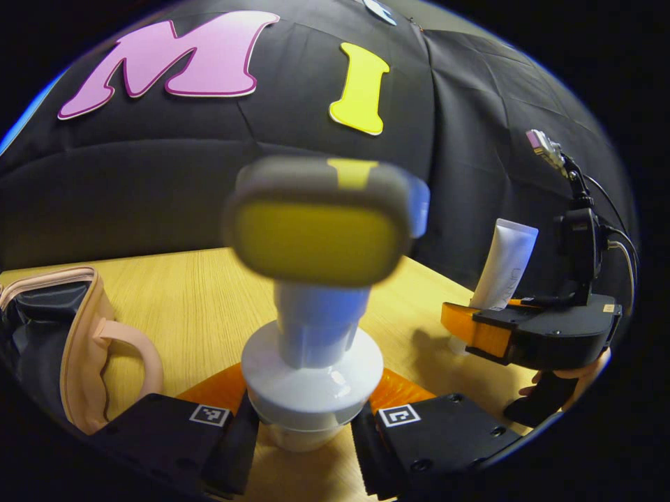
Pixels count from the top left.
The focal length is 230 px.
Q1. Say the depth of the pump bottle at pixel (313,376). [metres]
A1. It's roughly 0.067 metres from the lens.

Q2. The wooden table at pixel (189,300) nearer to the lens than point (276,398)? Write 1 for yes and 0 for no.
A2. 0

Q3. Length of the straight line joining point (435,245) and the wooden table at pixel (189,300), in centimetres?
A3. Looks like 68.9 centimetres.

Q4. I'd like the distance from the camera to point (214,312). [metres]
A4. It's 0.251 metres away.

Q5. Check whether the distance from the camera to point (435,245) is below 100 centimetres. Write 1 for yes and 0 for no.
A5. 1

